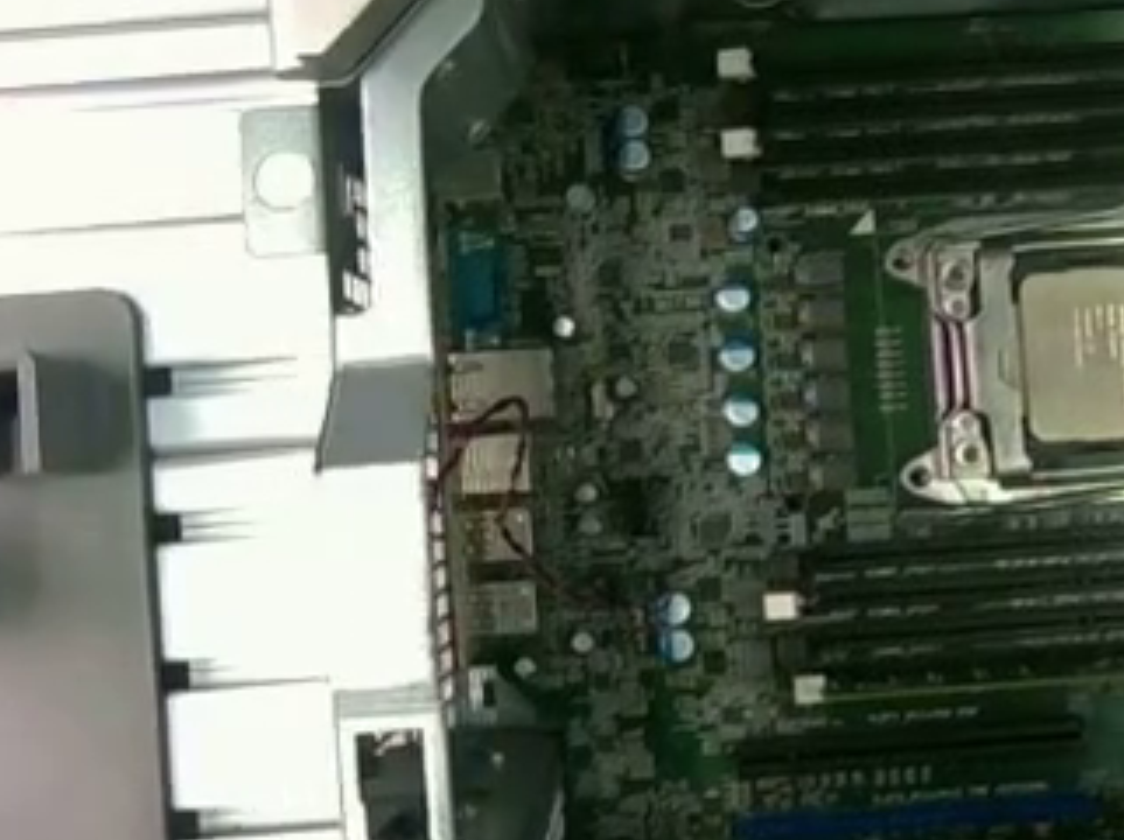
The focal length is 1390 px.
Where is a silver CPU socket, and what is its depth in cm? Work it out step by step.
Pixel: (1097, 362)
Edges: (1078, 218), (1099, 491)
Size in the image = sqrt((1099 - 1078)^2 + (491 - 218)^2) = 274 px
True size: about 7.0 cm
Distance from the camera = focal length * true size / size in the image = 1390 * 7.0 / 274 = 35.5 cm
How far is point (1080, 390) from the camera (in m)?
0.35
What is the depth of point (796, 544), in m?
0.36
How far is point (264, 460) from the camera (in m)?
0.37
